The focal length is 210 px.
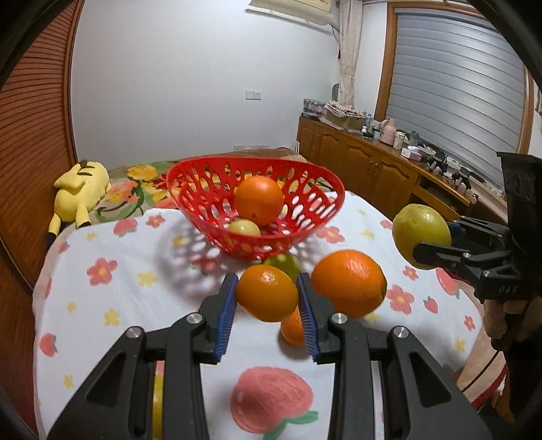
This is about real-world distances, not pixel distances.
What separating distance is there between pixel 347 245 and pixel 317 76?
7.808 ft

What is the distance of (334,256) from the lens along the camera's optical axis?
0.21 metres

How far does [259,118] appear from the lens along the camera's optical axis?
79.18 inches

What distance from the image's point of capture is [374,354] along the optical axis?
6.2cm

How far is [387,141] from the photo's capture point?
148.9 centimetres

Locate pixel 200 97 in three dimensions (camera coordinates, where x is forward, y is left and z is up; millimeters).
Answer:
(1622, 657, 1204)

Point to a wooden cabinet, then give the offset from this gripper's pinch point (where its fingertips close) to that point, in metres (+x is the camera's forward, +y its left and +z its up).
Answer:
(366, 162), offset (1.370, -0.779, 0.533)

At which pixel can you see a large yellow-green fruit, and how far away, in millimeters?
[422, 234], 144 millimeters

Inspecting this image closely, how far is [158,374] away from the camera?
5.51 inches

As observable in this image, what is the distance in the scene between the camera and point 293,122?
7.182 ft

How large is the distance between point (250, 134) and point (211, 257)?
207.6 centimetres

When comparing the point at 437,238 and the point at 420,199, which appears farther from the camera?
the point at 420,199

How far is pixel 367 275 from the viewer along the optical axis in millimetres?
182

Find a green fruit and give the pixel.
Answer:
[283, 266]

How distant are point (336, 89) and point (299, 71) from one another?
480 millimetres

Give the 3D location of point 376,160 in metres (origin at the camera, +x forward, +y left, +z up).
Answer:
(1.402, -0.820, 0.494)

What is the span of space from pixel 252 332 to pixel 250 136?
7.162 feet

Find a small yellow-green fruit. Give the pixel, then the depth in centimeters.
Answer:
[245, 227], 27.1 centimeters

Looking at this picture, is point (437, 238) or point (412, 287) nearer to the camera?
point (437, 238)

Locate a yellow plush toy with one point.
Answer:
(80,191)

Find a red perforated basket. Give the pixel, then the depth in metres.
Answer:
(203,176), 0.333 metres

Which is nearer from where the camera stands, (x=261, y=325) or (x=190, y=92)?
(x=261, y=325)

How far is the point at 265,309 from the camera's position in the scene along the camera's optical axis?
0.320 ft
